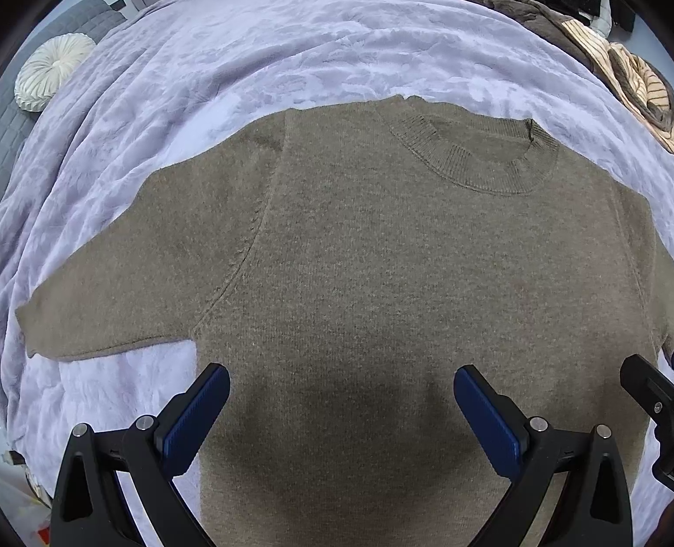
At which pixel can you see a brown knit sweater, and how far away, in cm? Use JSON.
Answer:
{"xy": [380, 275], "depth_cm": 16.2}

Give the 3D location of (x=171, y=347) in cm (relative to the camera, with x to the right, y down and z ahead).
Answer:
(-12.1, 5.2, 16.4)

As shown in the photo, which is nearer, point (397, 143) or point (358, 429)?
point (358, 429)

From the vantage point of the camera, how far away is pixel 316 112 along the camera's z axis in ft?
0.657

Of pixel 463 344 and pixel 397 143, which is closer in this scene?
pixel 463 344

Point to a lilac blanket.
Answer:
(206, 70)

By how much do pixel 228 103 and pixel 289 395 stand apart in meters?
0.302

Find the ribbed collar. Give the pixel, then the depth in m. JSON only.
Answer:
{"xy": [473, 151], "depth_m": 0.184}

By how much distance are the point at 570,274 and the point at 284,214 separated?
21.8 centimetres

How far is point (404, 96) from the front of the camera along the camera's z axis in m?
0.211

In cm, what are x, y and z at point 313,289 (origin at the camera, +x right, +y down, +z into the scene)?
(-1.5, 1.0, 16.4)

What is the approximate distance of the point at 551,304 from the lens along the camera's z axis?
0.143m

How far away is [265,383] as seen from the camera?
0.151 meters

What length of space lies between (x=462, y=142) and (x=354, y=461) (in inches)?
9.66

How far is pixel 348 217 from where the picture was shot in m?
0.176

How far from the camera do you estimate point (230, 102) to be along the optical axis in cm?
24.5

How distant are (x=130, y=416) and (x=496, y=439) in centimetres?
24.8

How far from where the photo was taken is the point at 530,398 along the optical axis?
0.420 feet

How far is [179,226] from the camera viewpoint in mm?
189

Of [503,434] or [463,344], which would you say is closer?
[503,434]

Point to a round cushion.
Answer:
(49, 70)
